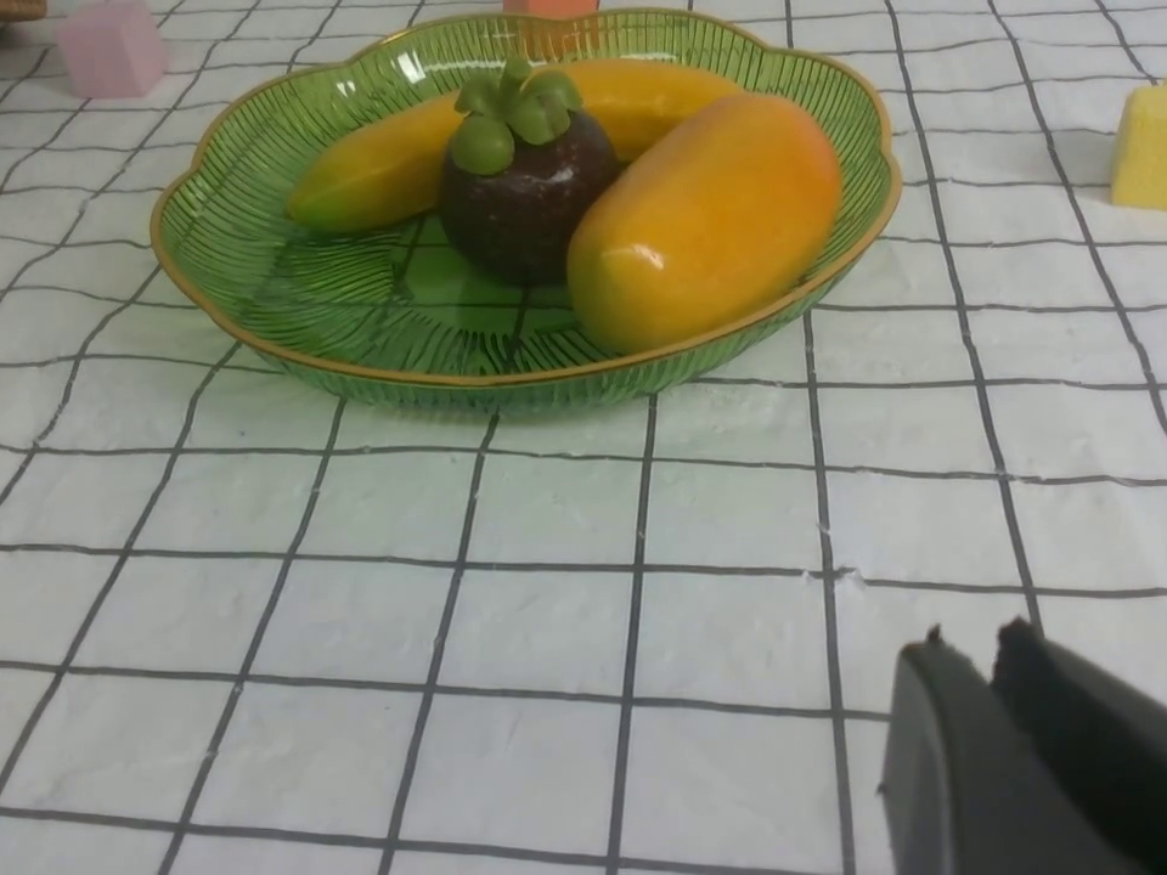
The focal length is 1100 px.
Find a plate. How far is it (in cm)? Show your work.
Position in the image: (368, 311)
Edge pixels: (150, 223), (898, 200)
Size in the image = √((898 − 150)² + (223 − 200)²) = 748 px
True size ≈ 23.7 cm
Distance from the camera = focal length × true size ÷ size in the image = 1100 × 23.7 ÷ 748 = 34.9 cm
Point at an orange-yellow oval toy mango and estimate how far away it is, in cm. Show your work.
Position in the image: (703, 232)
Edge pixels: (646, 154), (761, 307)
Size in the image = √((761 − 646)² + (307 − 154)²) = 191 px
True size ≈ 5.8 cm
Distance from the camera = focal length × true size ÷ size in the image = 1100 × 5.8 ÷ 191 = 33.4 cm
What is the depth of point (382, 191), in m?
0.41
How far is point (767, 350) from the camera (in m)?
0.35
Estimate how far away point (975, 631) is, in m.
0.27
